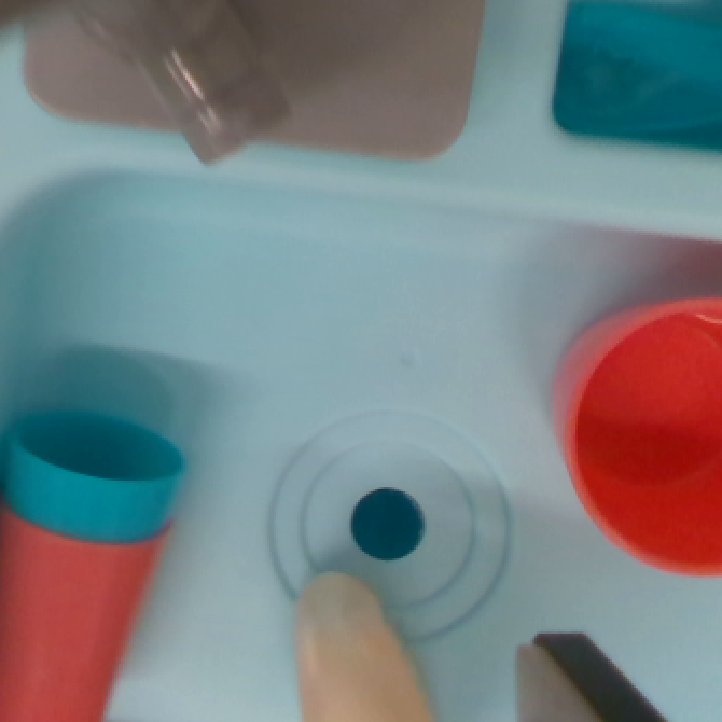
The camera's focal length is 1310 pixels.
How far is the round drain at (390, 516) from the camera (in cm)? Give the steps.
Real size ≈ 5.8 cm
Endpoints: (283, 476), (502, 559)
Size in the image = √((502 - 283)² + (559 - 476)²) = 234 px
Distance from the camera = focal length · real size / size in the image = 1310 · 5.8 / 234 = 32.5 cm
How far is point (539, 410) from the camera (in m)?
0.324
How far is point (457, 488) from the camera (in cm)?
32.7
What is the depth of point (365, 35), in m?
0.242
